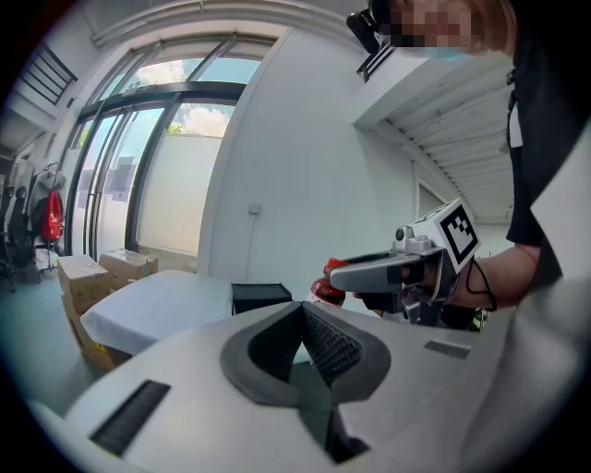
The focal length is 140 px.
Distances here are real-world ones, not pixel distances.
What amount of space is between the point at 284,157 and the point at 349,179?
645mm

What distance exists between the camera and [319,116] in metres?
1.157

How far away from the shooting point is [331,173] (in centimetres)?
119.8

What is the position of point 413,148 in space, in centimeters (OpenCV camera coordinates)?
(161.3, -120.8, 141.6)

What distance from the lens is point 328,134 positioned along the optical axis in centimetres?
118.4

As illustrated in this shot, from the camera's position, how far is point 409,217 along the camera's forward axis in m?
1.536

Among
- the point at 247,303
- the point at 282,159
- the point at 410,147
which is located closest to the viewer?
the point at 247,303

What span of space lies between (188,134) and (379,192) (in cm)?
224.6

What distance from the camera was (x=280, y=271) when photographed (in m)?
1.097

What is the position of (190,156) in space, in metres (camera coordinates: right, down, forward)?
(-1.133, -0.836, 1.155)

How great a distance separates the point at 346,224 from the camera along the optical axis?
1.254 m

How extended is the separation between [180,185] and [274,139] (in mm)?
1060

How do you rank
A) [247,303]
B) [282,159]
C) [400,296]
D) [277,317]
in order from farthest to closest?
[282,159]
[247,303]
[400,296]
[277,317]

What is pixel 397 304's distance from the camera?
165 mm

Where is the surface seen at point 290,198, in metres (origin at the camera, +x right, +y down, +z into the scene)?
(-0.055, -0.298, 1.104)

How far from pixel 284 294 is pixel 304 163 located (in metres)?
1.036

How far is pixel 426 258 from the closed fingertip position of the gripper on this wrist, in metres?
0.142

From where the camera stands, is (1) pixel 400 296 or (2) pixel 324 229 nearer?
(1) pixel 400 296

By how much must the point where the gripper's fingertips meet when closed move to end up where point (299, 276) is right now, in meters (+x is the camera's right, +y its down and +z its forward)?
(0.013, 0.298, 1.033)

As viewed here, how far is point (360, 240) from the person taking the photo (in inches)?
51.37

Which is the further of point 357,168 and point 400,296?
point 357,168

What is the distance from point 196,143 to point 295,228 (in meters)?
1.440

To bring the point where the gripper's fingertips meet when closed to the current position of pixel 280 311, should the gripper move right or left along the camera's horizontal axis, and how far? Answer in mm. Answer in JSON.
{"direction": "left", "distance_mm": 20}

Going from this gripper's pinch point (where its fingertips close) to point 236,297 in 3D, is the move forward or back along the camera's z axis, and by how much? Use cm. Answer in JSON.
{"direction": "forward", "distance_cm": 36.9}

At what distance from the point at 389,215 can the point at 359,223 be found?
1.533ft

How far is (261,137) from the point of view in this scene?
1.021 m

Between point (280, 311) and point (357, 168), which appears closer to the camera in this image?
point (280, 311)
